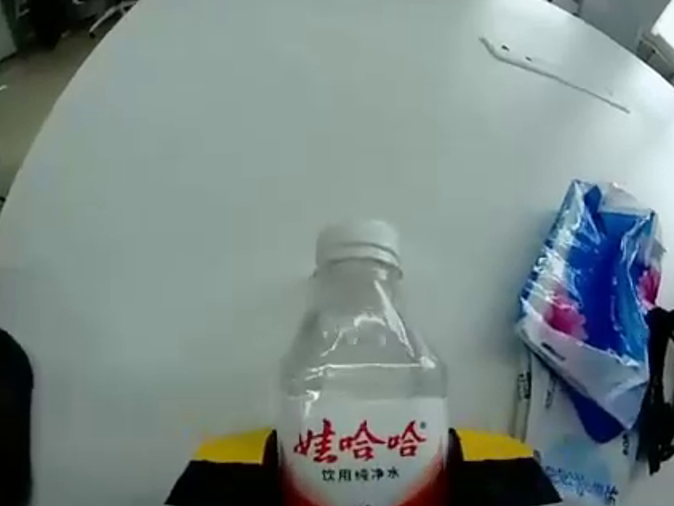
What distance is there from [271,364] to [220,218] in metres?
0.077

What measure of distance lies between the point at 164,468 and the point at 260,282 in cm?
9.5

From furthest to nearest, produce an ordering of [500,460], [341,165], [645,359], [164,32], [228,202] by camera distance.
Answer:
[164,32], [341,165], [228,202], [645,359], [500,460]

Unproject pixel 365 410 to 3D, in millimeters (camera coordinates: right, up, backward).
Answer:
(7, -39, -78)

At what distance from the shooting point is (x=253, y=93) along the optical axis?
0.703 ft

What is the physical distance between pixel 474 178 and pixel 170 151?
189mm

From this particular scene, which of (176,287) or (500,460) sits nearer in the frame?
(500,460)

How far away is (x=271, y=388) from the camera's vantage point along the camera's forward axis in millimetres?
129

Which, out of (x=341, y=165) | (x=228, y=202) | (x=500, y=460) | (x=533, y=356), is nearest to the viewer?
(x=500, y=460)

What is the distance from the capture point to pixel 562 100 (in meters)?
0.292

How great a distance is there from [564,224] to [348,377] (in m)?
0.154

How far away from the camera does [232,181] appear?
17.6 cm

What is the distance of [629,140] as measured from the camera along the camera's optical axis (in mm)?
297

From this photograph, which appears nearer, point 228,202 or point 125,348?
point 125,348

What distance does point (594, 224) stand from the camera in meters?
0.161

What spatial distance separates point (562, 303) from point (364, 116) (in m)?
0.166

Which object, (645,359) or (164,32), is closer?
(645,359)

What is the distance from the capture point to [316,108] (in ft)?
0.697

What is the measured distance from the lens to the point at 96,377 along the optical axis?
0.119 meters

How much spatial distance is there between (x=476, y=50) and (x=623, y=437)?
382 millimetres

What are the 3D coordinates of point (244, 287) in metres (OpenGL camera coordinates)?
(-0.042, -0.015, -0.149)

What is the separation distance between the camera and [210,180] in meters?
0.175

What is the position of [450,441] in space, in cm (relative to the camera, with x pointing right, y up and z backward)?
(3.5, -5.9, -9.0)
